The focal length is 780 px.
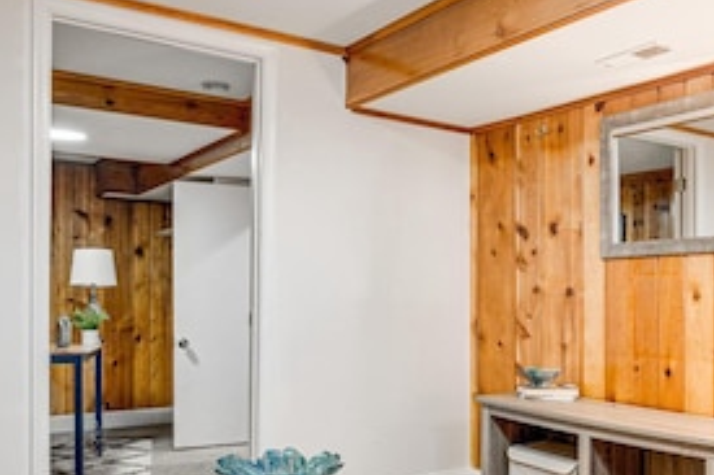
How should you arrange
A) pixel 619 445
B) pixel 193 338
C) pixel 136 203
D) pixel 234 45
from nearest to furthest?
pixel 619 445
pixel 234 45
pixel 193 338
pixel 136 203

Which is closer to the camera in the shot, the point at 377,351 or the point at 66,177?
the point at 377,351

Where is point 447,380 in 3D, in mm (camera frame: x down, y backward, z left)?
(780, -4165, -503)

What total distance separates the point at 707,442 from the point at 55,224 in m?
5.66

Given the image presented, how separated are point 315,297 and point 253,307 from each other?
292mm

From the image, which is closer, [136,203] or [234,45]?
[234,45]

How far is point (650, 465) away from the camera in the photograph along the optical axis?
10.1ft

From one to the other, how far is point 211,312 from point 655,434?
4.07 m

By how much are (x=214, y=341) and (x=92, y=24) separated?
3139 millimetres

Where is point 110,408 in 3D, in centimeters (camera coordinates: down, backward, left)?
(146, -682, 202)

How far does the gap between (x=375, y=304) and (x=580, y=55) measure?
5.33ft

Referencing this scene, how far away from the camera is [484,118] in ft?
13.2

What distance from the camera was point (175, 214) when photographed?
20.0 feet

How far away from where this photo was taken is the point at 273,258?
3675 mm

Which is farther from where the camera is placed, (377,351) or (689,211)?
(377,351)

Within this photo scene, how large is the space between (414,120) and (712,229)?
1689mm

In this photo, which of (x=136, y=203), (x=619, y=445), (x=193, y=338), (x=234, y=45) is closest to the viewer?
(x=619, y=445)

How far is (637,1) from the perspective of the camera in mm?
2369

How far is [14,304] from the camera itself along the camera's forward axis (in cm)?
310

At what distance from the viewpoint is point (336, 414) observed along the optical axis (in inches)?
149

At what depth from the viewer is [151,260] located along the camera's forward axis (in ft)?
23.4

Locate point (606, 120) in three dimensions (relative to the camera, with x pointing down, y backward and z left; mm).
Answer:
(-529, -3485, -1145)

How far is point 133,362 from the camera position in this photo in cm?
695
